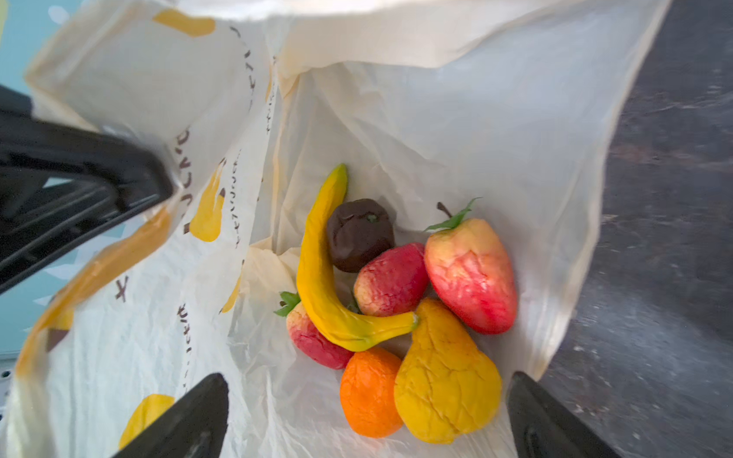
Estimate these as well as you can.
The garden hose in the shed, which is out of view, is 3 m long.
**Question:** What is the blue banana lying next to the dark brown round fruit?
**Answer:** The banana is yellow, not blue.

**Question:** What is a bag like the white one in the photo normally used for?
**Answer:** It is normally used for holding and carrying items such as groceries.

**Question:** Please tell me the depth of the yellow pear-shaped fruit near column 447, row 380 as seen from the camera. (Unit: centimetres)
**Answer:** 17.5

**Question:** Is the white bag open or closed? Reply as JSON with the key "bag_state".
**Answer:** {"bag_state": "open"}

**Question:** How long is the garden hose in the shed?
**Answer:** The garden hose in the shed is 3 m long.

